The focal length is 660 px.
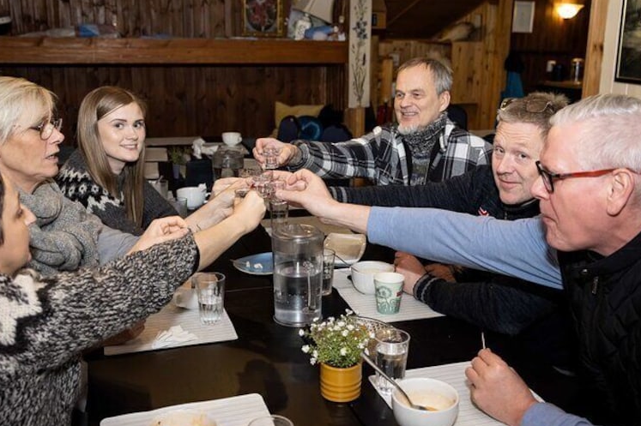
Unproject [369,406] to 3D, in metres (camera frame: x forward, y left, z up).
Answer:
(1.37, -0.10, -0.40)

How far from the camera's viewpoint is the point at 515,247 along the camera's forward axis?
1697mm

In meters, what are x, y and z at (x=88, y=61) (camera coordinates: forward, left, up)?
(5.60, 1.98, 1.30)

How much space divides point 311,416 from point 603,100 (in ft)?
2.79

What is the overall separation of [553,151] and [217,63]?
16.0ft

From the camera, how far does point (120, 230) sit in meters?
2.41

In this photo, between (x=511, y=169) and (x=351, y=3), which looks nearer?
(x=511, y=169)

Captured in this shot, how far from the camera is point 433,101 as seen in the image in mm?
2993

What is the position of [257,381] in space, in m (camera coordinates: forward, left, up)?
(1.47, 0.14, -0.38)

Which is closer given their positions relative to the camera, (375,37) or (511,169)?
(511,169)

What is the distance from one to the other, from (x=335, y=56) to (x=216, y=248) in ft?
15.6

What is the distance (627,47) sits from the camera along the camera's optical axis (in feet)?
12.3

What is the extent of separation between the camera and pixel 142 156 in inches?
106

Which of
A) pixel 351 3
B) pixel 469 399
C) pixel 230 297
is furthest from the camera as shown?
pixel 351 3

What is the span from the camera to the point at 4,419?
1.11 m

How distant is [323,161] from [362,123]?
3.38 meters

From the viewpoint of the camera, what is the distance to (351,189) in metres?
2.50

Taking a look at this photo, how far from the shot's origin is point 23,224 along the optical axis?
1.27 m

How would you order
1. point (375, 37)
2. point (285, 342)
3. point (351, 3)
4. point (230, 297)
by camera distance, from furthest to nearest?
1. point (375, 37)
2. point (351, 3)
3. point (230, 297)
4. point (285, 342)

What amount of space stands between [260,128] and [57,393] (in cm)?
590

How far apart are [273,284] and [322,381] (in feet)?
2.11

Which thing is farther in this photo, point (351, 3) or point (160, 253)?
point (351, 3)

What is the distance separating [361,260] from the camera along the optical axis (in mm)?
2315
